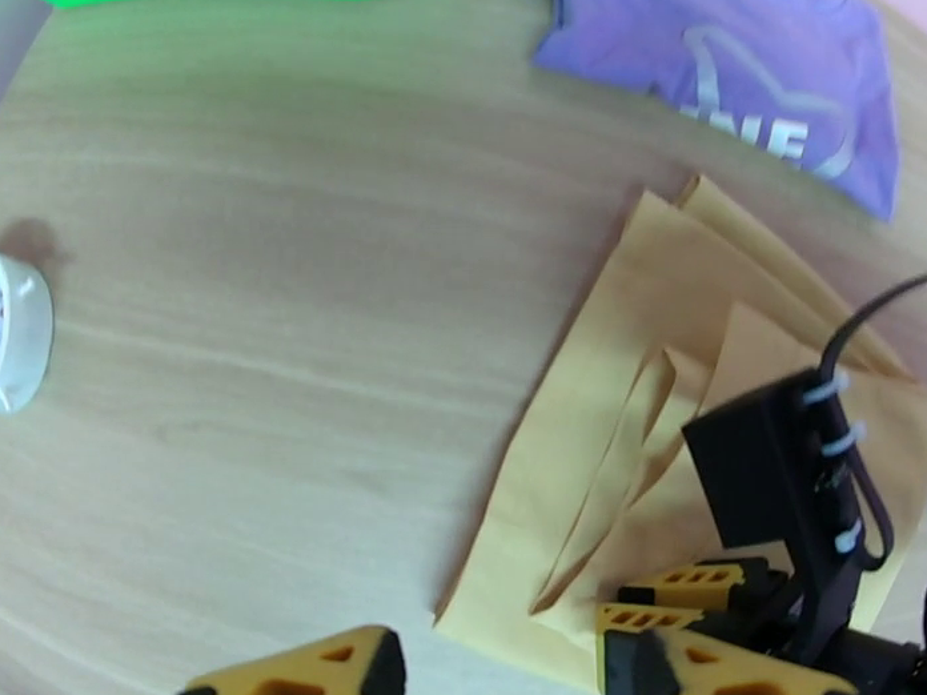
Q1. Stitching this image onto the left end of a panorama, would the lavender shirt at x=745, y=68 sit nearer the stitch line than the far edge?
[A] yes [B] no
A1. A

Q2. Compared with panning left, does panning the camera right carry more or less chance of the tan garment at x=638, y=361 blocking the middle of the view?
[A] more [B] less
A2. A

